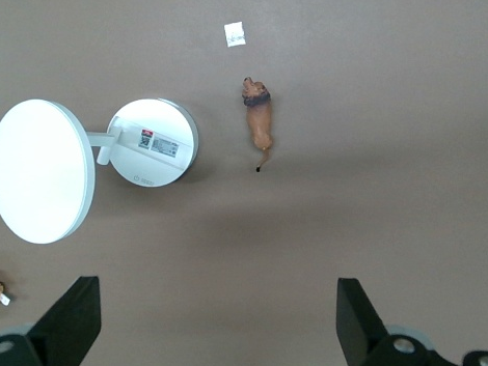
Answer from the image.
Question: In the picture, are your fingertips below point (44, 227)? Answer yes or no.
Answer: Yes

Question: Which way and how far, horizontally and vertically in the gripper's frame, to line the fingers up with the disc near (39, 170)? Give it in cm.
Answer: 15.4 cm left, 2.0 cm up

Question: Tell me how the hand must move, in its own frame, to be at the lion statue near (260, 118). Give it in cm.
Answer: 2.8 cm right, 5.3 cm up, 34.2 cm forward

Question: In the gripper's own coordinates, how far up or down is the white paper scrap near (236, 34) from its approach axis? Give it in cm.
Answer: 16.3 cm up

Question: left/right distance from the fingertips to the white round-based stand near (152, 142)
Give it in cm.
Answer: 11.3 cm left

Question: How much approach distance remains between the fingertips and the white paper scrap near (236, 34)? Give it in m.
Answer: 0.388 m

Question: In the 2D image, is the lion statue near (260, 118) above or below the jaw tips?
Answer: Above

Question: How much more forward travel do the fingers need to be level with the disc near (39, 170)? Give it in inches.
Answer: 6.2 in

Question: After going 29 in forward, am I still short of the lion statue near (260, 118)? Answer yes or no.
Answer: No

